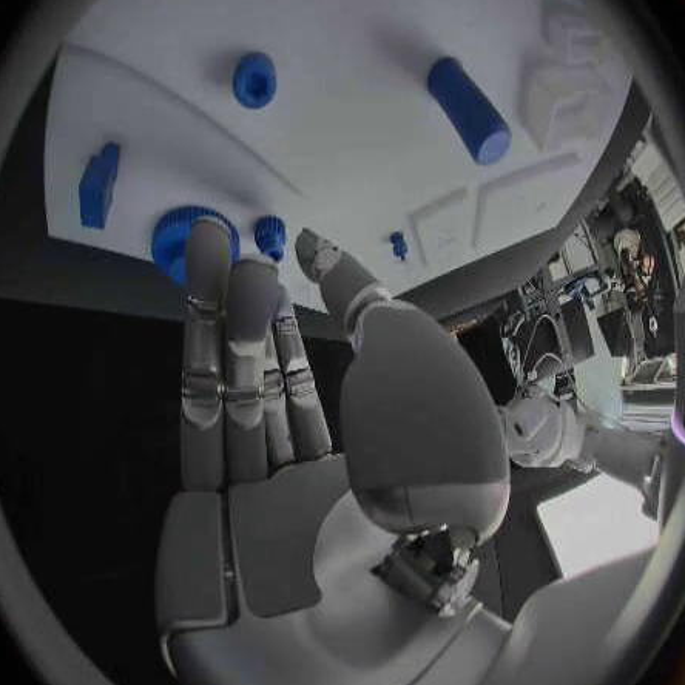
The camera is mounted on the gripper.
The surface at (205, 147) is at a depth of 66 mm.
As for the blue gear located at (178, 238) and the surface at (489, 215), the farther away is the surface at (489, 215).
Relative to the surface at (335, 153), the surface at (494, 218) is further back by 79 mm.
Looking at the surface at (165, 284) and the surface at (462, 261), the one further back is the surface at (462, 261).
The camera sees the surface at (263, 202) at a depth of 108 mm.
